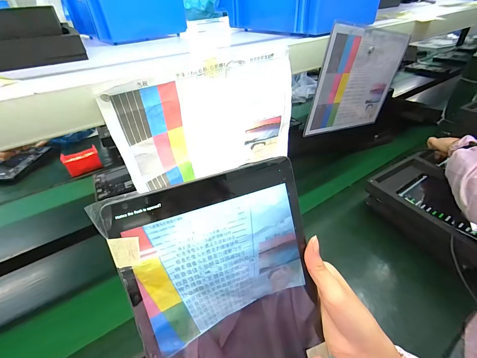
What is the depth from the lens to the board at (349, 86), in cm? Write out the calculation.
Edges: (303, 136), (409, 35)
True size parallel to the image plane ≈ 34.2 cm
Size in pixels = √((409 − 303)² + (136 − 35)²) = 146 px
Focal length ≈ 250 px
Depth = focal length × true size ÷ size in pixels = 250 × 34.2 ÷ 146 = 58.6 cm
